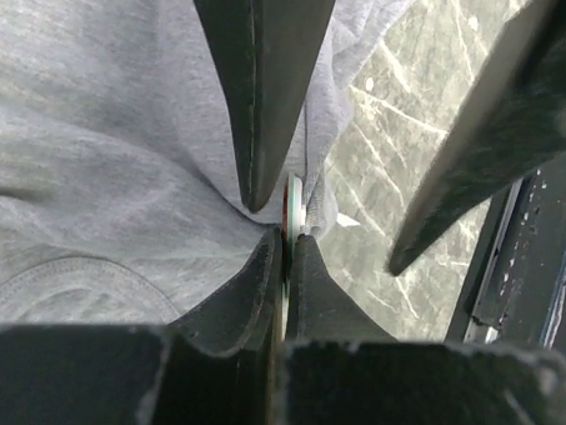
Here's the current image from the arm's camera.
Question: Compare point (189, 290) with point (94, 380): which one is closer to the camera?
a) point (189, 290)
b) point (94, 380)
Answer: b) point (94, 380)

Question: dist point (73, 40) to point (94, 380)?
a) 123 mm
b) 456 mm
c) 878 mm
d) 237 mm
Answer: d) 237 mm

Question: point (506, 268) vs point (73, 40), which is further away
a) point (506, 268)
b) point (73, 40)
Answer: a) point (506, 268)

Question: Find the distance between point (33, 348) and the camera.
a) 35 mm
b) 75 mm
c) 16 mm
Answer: a) 35 mm

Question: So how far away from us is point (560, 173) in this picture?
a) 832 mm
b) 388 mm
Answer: b) 388 mm

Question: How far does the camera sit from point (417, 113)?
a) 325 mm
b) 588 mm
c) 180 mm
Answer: a) 325 mm

